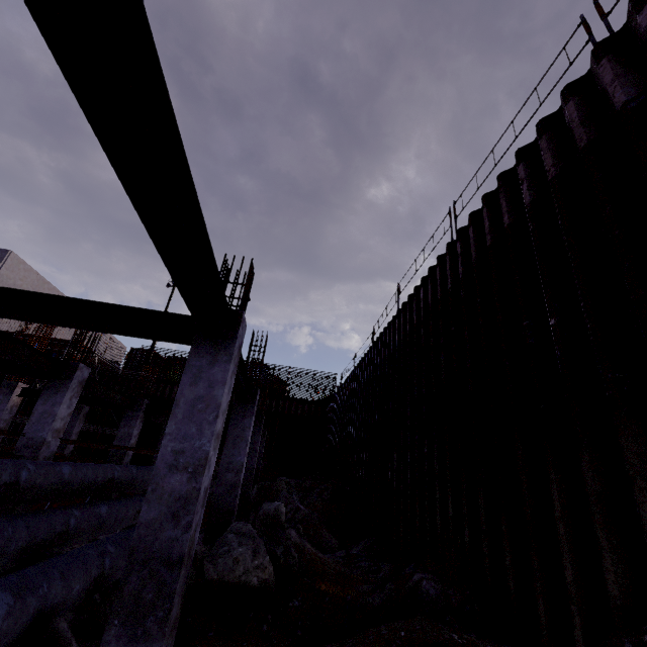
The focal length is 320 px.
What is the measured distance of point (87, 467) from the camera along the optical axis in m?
6.84

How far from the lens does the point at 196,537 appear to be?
4102mm

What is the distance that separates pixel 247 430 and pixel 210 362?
5015 millimetres

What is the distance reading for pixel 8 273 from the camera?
3256 cm

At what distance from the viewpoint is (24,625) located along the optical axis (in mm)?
3174

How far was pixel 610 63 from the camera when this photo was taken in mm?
3902

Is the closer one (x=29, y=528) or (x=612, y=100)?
(x=612, y=100)

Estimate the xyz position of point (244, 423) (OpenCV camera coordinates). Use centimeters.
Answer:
(-221, 277, 899)

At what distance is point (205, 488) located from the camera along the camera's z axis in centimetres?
419

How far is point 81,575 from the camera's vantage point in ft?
13.5

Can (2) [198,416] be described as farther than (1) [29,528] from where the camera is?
No

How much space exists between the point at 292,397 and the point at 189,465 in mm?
21713

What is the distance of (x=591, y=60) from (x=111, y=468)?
1167 cm

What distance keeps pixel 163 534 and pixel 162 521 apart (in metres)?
0.13

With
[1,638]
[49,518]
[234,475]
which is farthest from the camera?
[234,475]

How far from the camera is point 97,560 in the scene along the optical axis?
4.56 m

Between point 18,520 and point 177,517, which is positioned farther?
point 18,520

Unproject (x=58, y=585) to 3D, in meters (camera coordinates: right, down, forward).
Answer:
(-3.03, 3.00, 3.70)

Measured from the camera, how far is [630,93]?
3600 millimetres

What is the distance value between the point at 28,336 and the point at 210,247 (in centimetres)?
3652

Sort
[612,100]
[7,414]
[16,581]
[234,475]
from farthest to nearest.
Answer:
1. [7,414]
2. [234,475]
3. [612,100]
4. [16,581]

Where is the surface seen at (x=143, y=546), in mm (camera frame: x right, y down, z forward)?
(-2012, 2486, 3607)

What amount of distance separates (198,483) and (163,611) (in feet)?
3.98
